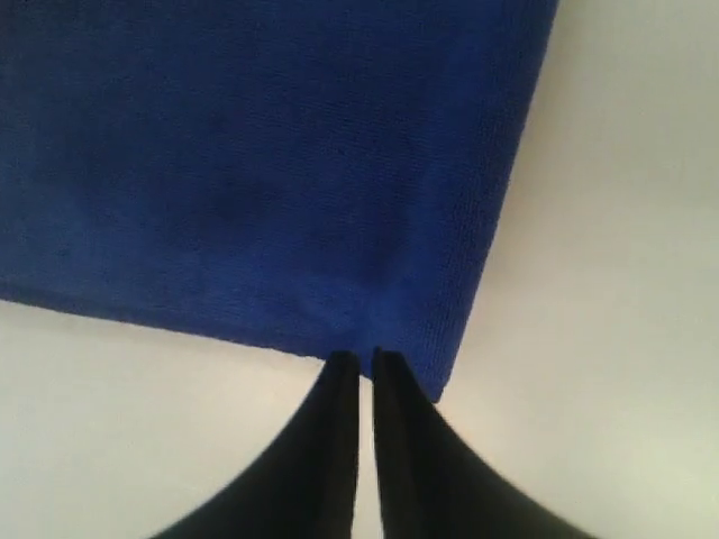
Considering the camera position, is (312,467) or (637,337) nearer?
(312,467)

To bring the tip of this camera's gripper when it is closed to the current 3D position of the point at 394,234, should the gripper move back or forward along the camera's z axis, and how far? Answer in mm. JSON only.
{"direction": "forward", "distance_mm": 41}

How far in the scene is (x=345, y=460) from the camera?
78 mm

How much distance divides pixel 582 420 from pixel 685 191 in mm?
78

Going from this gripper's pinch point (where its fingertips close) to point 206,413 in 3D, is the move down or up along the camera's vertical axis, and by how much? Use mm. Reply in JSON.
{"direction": "down", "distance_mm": 26}

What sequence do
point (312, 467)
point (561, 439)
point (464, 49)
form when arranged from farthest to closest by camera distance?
point (561, 439)
point (464, 49)
point (312, 467)

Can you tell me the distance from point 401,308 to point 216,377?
0.072 meters

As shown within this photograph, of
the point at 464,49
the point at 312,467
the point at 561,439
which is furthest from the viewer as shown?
the point at 561,439

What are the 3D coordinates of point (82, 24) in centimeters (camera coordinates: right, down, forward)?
(-8.1, -6.5, 16.4)

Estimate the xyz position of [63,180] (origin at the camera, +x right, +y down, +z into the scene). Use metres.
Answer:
(-0.089, -0.020, 0.169)

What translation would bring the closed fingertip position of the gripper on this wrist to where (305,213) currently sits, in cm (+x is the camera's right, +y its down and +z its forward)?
(-1.7, -4.1, 4.4)

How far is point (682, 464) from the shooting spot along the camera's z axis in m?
0.178

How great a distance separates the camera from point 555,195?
0.172 meters

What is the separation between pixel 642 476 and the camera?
180mm

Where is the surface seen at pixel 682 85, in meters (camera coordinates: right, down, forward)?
(0.096, -0.047, 0.165)

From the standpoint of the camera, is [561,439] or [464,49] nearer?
[464,49]

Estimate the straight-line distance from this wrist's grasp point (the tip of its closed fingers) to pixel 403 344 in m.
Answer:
0.045

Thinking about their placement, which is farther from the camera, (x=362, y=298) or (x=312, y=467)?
(x=362, y=298)

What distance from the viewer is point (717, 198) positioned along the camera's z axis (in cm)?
16.8

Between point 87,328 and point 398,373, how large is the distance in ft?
0.433

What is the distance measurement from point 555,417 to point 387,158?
10.1 centimetres

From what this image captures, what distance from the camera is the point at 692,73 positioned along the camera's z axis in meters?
0.164

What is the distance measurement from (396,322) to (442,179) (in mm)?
44

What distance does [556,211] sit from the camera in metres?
0.173

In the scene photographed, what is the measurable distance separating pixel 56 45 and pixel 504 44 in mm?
130

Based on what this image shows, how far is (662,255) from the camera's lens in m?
0.172

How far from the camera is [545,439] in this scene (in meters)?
0.182
